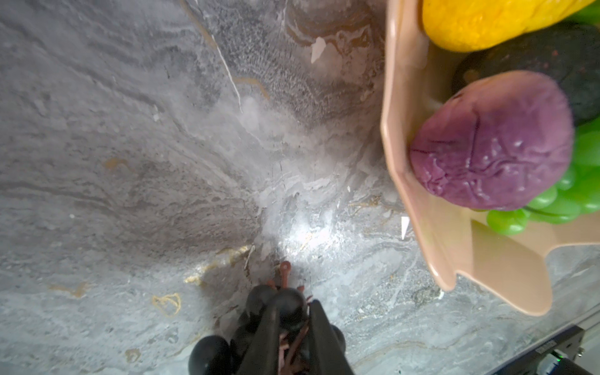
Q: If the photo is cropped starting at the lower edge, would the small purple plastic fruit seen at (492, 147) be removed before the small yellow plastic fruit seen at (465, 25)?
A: yes
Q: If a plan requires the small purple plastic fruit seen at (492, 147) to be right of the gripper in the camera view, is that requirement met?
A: yes
